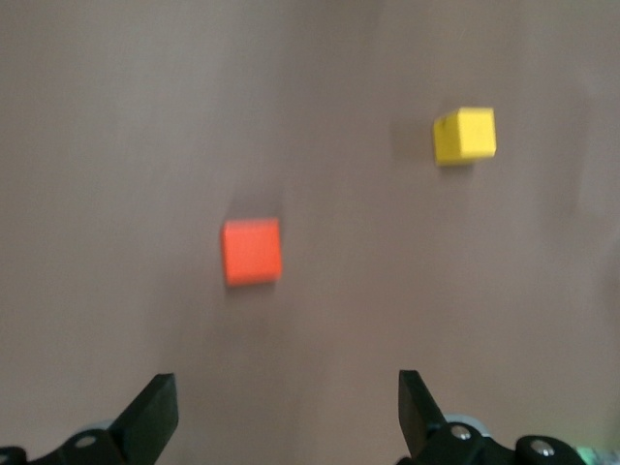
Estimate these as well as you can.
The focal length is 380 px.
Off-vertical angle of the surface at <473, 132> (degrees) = 87°
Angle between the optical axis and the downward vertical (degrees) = 18°
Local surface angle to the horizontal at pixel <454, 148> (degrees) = 90°
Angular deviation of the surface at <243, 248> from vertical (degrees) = 89°
